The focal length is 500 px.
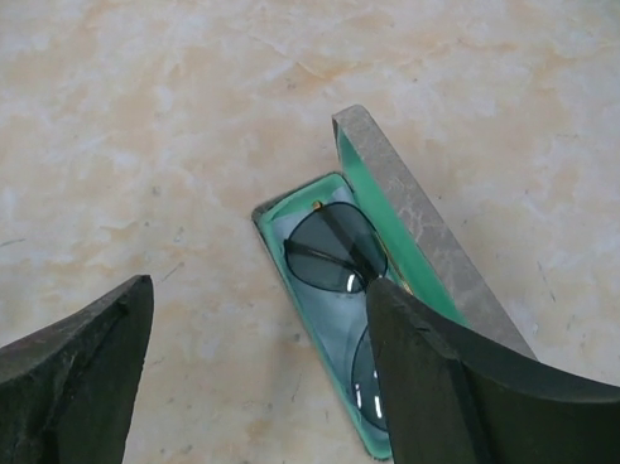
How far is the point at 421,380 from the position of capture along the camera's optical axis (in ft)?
0.331

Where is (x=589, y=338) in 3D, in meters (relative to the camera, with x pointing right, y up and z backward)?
(0.155, -0.059, -0.287)

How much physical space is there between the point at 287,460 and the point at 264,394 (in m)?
0.038

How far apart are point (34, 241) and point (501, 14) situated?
1.213ft

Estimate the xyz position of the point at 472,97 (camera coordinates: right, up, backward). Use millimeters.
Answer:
(110, 92, -343)

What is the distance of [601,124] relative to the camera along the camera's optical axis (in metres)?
0.330

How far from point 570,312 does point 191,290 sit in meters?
0.224

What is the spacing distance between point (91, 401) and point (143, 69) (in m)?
0.330

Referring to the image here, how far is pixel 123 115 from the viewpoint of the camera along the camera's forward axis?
358 millimetres

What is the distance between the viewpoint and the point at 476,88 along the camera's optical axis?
34.5 centimetres

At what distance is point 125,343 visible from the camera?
0.384ft

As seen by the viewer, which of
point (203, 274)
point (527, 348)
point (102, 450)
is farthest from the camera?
point (203, 274)

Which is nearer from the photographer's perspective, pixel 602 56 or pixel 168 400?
pixel 168 400

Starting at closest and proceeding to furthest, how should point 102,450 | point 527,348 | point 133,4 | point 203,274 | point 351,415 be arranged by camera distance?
point 102,450 < point 527,348 < point 351,415 < point 203,274 < point 133,4

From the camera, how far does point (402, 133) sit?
337 millimetres

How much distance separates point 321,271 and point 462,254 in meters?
0.098

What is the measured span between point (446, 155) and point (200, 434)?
230mm

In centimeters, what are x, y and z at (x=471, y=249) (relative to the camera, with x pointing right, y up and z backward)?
(9.7, -1.0, -30.8)

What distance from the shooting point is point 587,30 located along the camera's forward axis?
0.354 meters

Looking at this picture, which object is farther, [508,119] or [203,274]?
[508,119]

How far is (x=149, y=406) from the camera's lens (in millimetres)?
288

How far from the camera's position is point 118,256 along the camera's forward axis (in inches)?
12.63

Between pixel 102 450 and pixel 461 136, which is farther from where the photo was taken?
pixel 461 136
